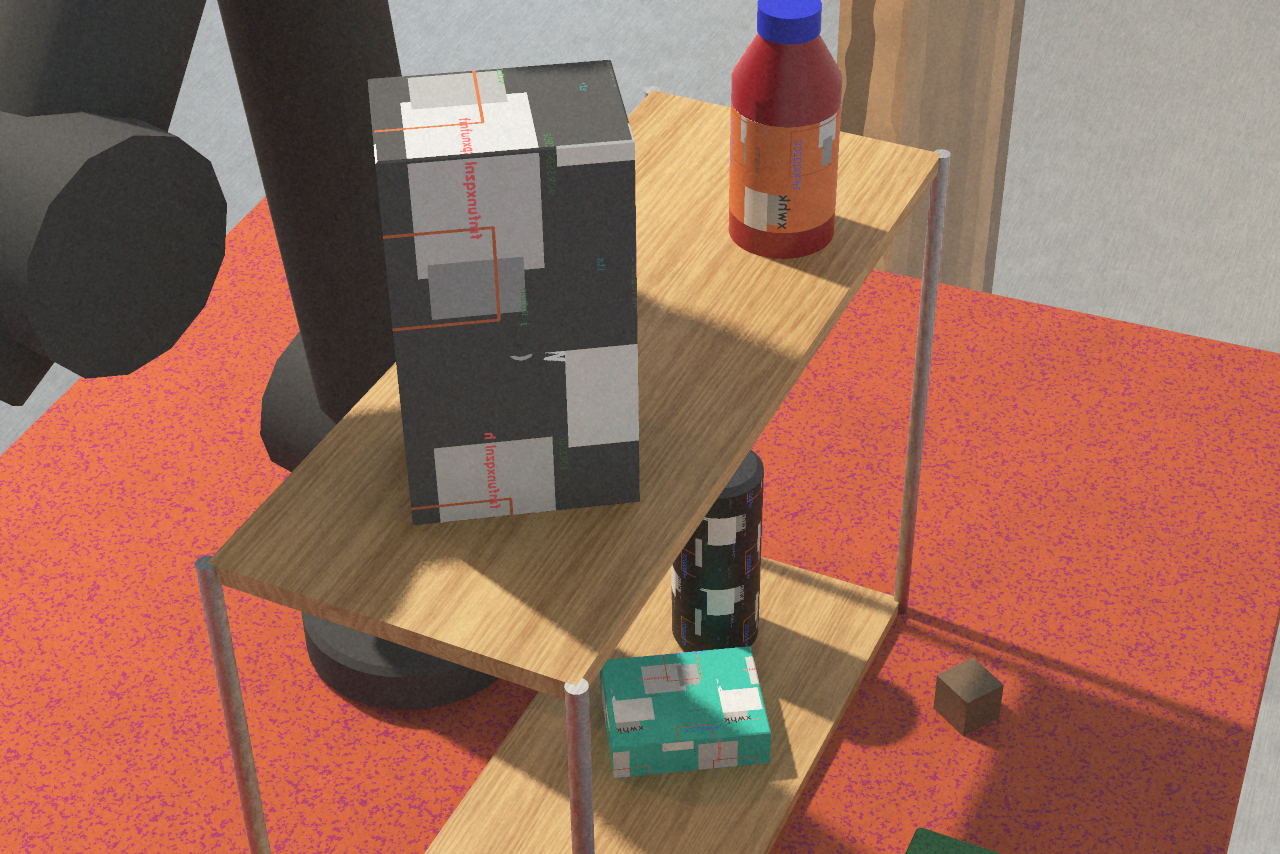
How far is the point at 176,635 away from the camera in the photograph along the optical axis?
4.202ft

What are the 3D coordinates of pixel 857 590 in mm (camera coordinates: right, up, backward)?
(137, -103, -1292)

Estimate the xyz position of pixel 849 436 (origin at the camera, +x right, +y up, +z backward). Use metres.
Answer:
(0.146, -0.007, -1.431)

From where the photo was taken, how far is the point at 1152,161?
3.38 meters

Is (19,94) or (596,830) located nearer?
(19,94)

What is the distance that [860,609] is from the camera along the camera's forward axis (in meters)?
1.28

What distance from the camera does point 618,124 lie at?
2.520 ft

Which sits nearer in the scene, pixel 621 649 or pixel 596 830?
pixel 596 830

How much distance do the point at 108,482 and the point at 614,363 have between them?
2.234ft

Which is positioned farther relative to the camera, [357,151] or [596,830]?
[596,830]

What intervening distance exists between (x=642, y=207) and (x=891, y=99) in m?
0.91

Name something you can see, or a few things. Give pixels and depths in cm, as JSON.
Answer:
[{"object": "box", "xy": [511, 286], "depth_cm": 79.0}, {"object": "bottle", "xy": [784, 134], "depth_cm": 96.8}]

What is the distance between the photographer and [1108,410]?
1451mm

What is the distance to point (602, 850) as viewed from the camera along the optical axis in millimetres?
1129

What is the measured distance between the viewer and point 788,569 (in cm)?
130.8

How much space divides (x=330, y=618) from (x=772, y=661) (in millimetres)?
470

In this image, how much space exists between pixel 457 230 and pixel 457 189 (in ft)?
0.06

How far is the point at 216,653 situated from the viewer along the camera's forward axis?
0.86m
